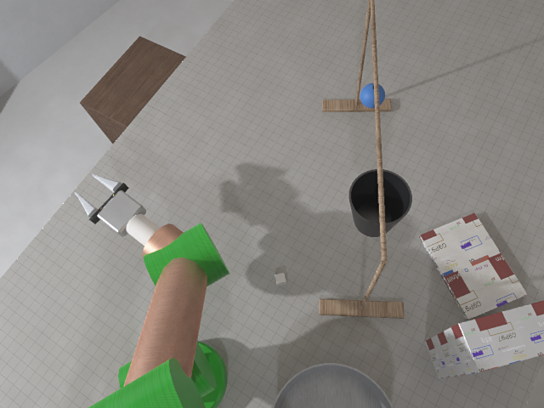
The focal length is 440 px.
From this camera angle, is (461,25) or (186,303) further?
(461,25)

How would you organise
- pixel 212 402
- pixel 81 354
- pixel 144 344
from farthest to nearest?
pixel 81 354 → pixel 212 402 → pixel 144 344

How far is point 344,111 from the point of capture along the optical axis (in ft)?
3.378

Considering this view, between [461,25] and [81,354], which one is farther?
[461,25]

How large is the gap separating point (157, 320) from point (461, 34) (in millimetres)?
993

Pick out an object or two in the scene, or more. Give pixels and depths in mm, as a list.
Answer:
- ball (369, 95): 690 mm
- box (489, 342): 603 mm
- book (472, 266): 846 mm
- cup (370, 201): 731 mm

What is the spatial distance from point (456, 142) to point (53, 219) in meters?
0.926

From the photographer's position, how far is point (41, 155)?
7.307 feet

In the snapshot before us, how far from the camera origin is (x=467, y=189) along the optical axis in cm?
92.4

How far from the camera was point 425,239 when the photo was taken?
877 millimetres

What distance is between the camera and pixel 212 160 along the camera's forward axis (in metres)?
1.013

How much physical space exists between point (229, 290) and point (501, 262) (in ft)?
1.759

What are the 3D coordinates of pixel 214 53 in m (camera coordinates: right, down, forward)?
(-0.151, -0.394, 1.145)

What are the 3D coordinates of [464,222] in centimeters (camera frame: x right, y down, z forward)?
(39.0, 3.7, 88.4)

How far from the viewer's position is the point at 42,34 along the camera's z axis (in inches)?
94.23

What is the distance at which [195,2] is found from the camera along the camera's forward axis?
8.446 feet

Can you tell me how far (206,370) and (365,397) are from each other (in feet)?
0.968

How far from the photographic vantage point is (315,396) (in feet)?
2.580
